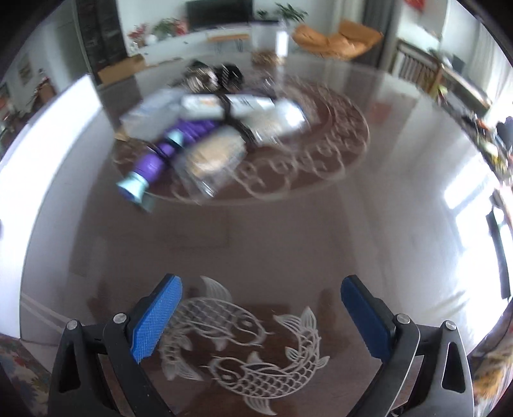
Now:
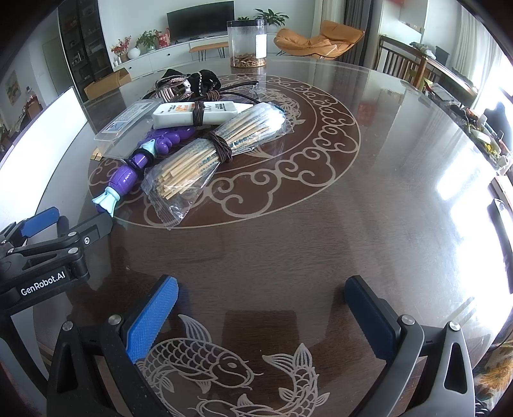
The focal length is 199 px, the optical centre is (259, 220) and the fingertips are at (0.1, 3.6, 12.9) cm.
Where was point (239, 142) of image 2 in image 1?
[265, 134]
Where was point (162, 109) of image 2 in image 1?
[188, 101]
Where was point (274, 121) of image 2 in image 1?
[296, 117]
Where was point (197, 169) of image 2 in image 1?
[227, 155]
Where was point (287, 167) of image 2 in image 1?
[303, 160]
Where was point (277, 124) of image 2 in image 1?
[298, 121]
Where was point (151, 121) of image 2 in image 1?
[176, 109]
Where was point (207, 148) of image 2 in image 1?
[236, 137]
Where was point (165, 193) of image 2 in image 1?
[197, 173]
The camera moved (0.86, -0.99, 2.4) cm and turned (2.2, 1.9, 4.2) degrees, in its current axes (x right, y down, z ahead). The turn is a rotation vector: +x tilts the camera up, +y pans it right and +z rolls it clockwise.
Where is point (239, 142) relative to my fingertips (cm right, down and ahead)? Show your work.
In image 1: (265, 134)
Lens distortion: too large to triangulate
Estimated depth ≈ 14.7 cm
Right of the camera ≈ -1.6 cm
Down from the camera ≈ -6.1 cm
Offset = (right, down, depth) - fingertips = (-1.6, -6.1, 14.7) - (0.1, 3.6, 12.9) = (-1.7, -9.7, 1.8) cm
Would the fingertips close on that exact spot? no
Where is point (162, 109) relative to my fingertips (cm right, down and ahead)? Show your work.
In image 1: (188, 101)
Lens distortion: too large to triangulate
Estimated depth ≈ 15.5 cm
Right of the camera ≈ -9.5 cm
Down from the camera ≈ -10.8 cm
Offset = (right, down, depth) - fingertips = (-9.5, -10.8, 15.5) - (0.1, 3.6, 12.9) = (-9.6, -14.4, 2.6) cm
Would the fingertips close on that exact spot? no
